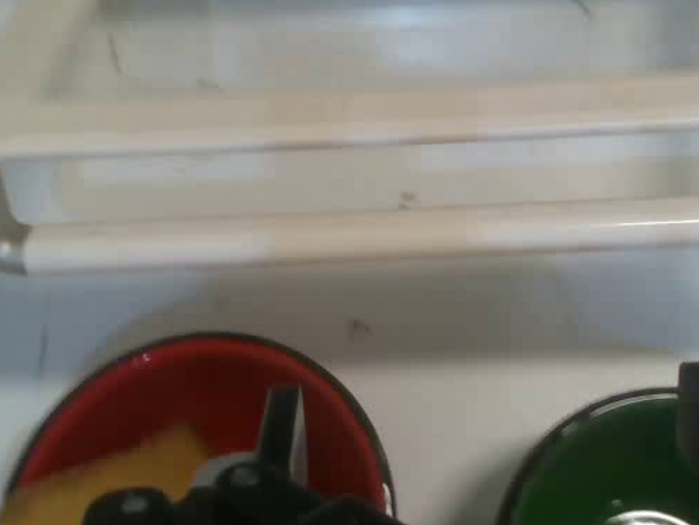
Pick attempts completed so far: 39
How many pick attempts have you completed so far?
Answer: I have completed 39 pick attempts so far.
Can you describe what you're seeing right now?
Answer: I see a red dish with a yellowish-brown item in it and a green dish, both dark-rimmed and on a white surface, with a pale bar running across in front of a light-coloured, blurry background.
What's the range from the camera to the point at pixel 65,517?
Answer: about 12.6 inches
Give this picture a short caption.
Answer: Red and green dishes beside a pale bar
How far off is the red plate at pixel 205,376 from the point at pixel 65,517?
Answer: about 3.2 inches
